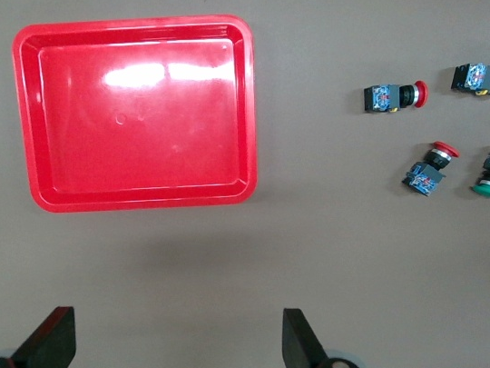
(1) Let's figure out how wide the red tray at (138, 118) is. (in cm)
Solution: About 33.0 centimetres
